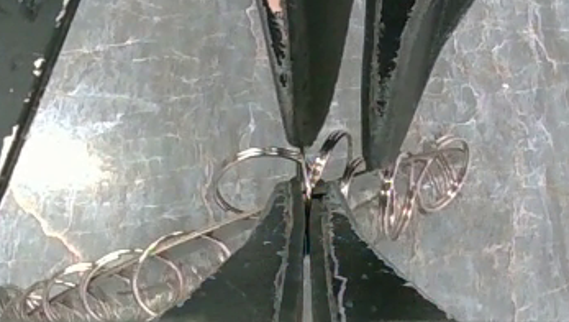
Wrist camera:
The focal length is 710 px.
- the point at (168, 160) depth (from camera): 333 mm
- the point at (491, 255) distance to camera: 365 mm
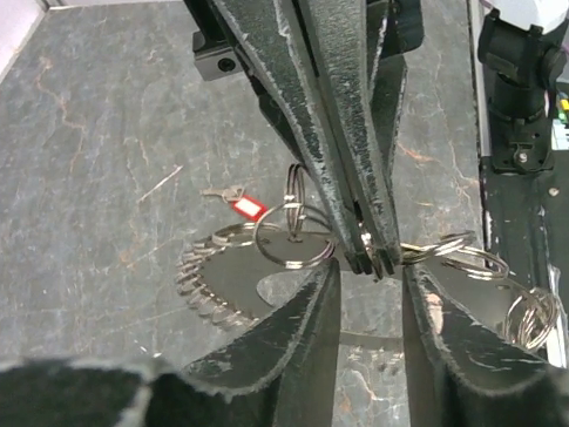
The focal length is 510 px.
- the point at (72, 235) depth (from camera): 650 mm
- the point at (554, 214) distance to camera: 507 mm
